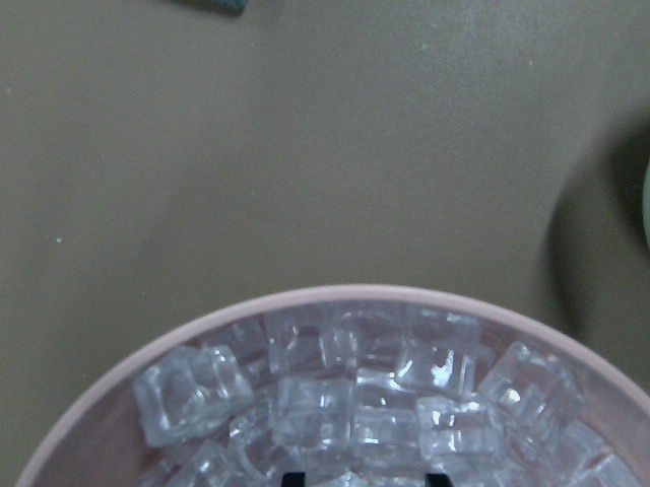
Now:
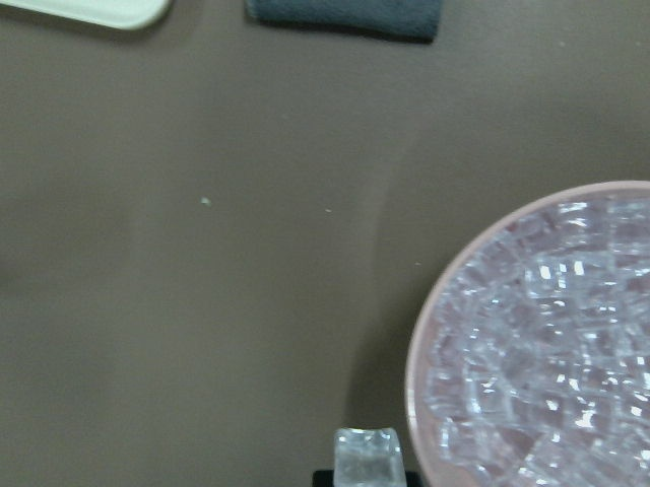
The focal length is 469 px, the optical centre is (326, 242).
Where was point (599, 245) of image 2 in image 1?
[392, 368]
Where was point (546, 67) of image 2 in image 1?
[393, 76]
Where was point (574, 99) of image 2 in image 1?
[427, 129]
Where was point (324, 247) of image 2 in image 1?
[48, 292]
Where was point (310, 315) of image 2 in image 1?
[20, 388]
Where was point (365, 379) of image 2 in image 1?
out of view
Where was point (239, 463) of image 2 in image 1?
out of view
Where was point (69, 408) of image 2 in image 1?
out of view
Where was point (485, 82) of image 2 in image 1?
[305, 85]
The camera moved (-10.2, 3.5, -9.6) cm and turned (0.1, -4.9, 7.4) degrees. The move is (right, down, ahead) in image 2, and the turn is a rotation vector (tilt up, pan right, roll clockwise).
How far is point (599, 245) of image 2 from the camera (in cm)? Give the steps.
Match in image 1: (392, 368)
Lens distortion: small
Corrected for the turn = (392, 368) rotated by (-0.1, 4.9, -7.4) degrees = (450, 359)
Parallax in x = 450 - 599 = -149 px
Pixels from centre = 450 - 326 = 124 px
Depth = (focal length × move right - pixels from centre × move ahead) / parallax = (469 × (-10.2) - 124 × (-9.6)) / (-149) = (-4783.8 - (-1190.4)) / (-149) = -3593.4 / (-149) = 24.1 cm
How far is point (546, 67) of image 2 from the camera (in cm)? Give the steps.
Match in image 1: (393, 76)
Lens distortion: small
Corrected for the turn = (393, 76) rotated by (-0.1, 4.9, -7.4) degrees = (412, 65)
Parallax in x = 412 - 546 = -134 px
Pixels from centre = 412 - 326 = 86 px
Depth = (focal length × move right - pixels from centre × move ahead) / parallax = (469 × (-10.2) - 86 × (-9.6)) / (-134) = (-4783.8 - (-825.6)) / (-134) = -3958.2 / (-134) = 29.5 cm
